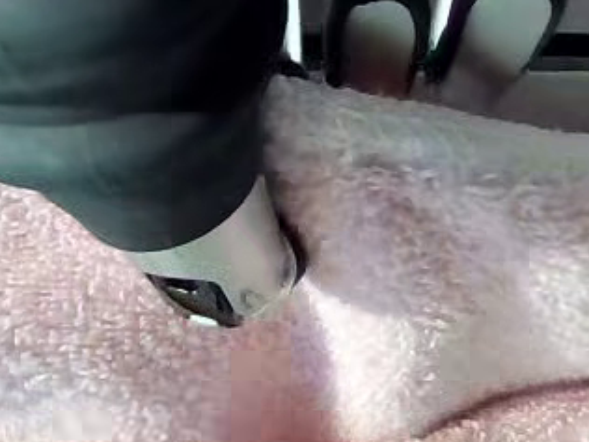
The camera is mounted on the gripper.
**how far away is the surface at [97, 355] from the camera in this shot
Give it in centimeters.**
around 10.5 centimeters

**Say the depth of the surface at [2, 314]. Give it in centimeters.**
around 10.1 centimeters

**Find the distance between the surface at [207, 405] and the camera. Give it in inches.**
around 4.4 inches

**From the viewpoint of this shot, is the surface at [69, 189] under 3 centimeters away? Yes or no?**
no

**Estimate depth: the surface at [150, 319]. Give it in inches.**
around 4.2 inches

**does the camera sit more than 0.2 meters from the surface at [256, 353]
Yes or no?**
no

